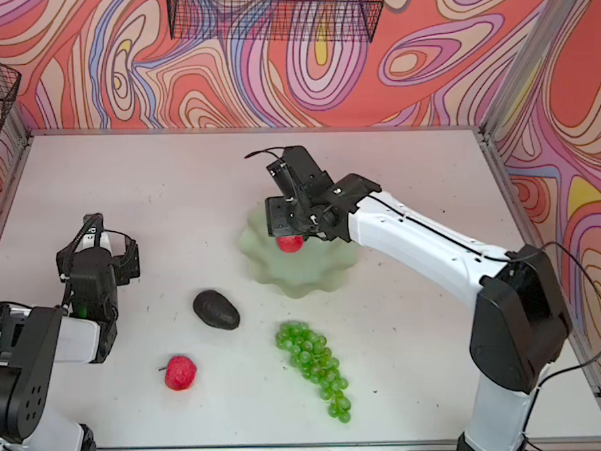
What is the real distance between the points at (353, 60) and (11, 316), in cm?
90.5
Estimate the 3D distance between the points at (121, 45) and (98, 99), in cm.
17.4
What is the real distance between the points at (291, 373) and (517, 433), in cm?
35.6
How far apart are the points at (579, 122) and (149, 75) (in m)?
0.908
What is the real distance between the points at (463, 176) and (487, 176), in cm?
5.7
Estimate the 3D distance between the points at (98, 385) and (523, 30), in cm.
113.7
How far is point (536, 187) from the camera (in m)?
1.101
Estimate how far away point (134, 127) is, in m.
1.255
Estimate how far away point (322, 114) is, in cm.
126.0
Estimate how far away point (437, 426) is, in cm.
82.7
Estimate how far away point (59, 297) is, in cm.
75.3
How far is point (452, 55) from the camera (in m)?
1.129
